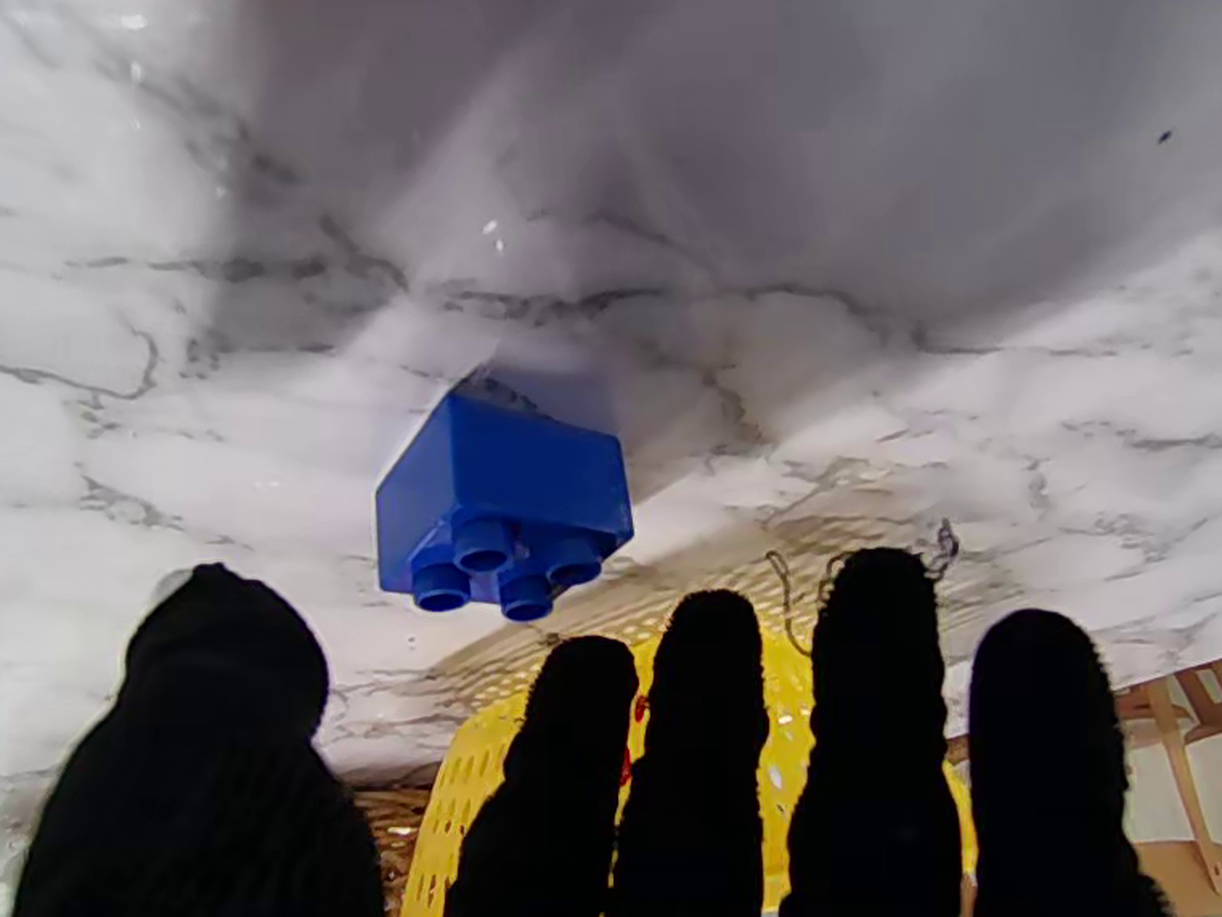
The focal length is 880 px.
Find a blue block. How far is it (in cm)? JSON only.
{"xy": [503, 495], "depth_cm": 12.9}
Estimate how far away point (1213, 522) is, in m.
0.23
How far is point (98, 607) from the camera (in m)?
0.18
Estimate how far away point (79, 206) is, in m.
0.09
